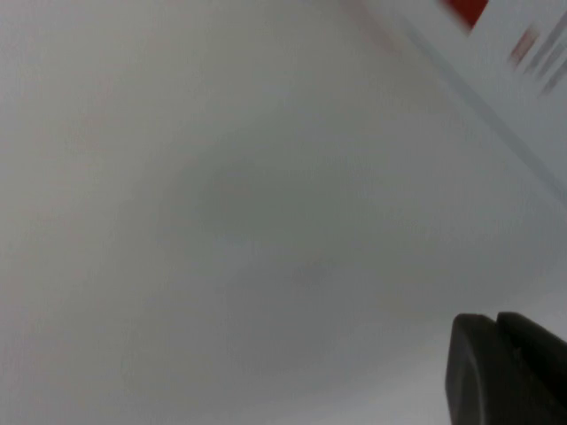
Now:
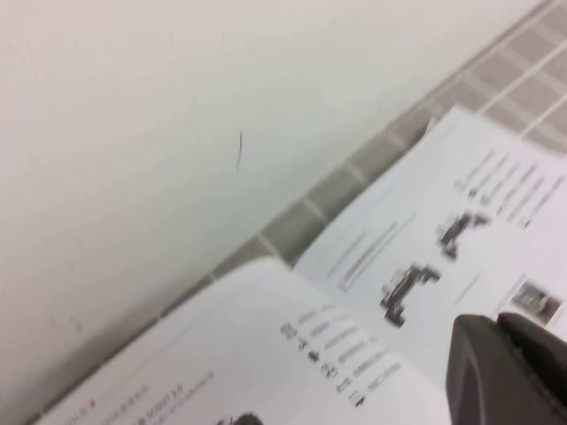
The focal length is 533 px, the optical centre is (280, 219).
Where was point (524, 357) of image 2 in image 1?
on the gripper
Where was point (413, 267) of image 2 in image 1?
out of view
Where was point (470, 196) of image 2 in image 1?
out of view
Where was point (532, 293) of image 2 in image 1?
out of view
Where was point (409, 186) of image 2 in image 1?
out of view
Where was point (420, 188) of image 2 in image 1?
out of view
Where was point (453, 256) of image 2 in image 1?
out of view
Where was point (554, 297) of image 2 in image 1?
out of view
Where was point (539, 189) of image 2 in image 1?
out of view
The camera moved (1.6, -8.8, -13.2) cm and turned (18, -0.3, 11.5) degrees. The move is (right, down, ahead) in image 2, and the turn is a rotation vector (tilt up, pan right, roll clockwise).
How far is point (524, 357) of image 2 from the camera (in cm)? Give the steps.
Match in image 1: it moves with the camera, so can't triangulate
Estimated depth ≈ 9.1 cm
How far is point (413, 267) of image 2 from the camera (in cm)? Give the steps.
Match in image 1: out of view, so can't triangulate
Estimated depth ≈ 35.7 cm
